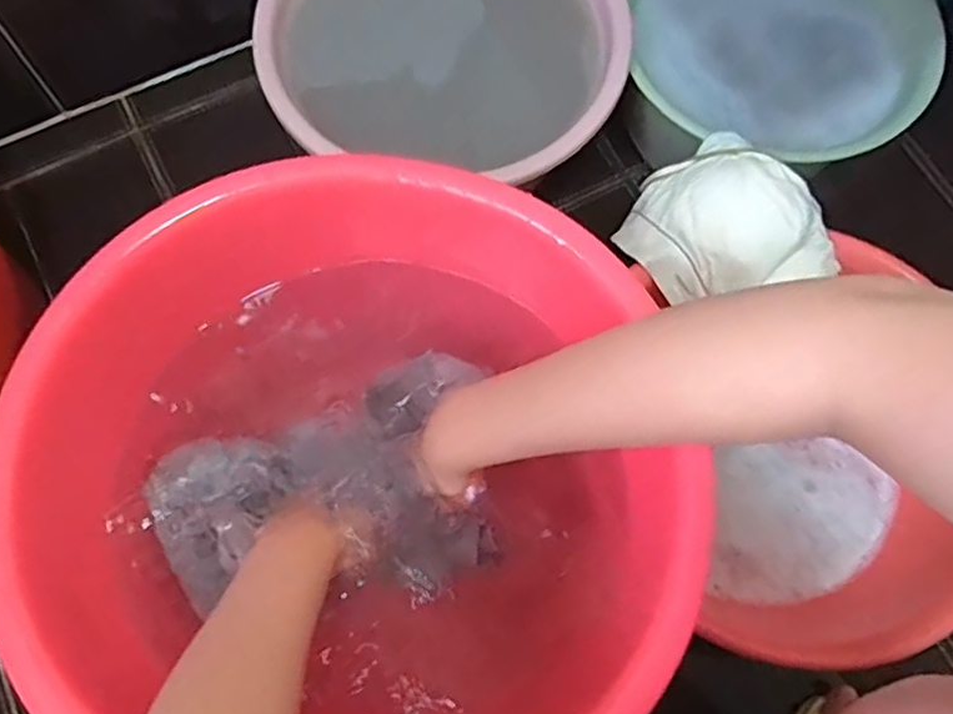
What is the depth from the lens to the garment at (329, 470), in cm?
43.8
